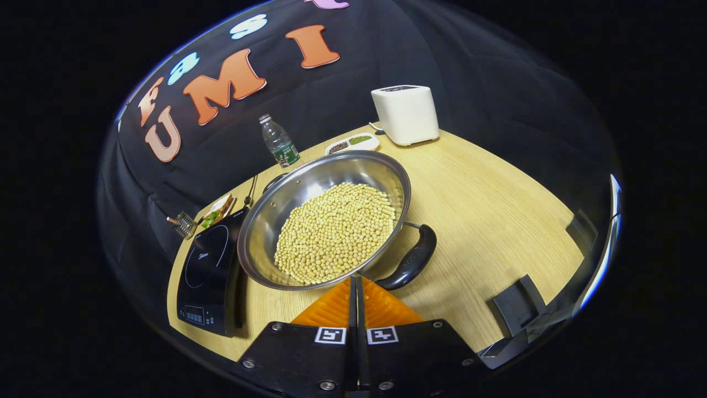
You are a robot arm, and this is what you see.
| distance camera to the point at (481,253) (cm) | 15.3 |
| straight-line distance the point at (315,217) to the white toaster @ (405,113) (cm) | 31.0 |
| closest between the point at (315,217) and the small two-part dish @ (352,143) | point at (315,217) |
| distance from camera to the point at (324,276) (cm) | 19.0 |
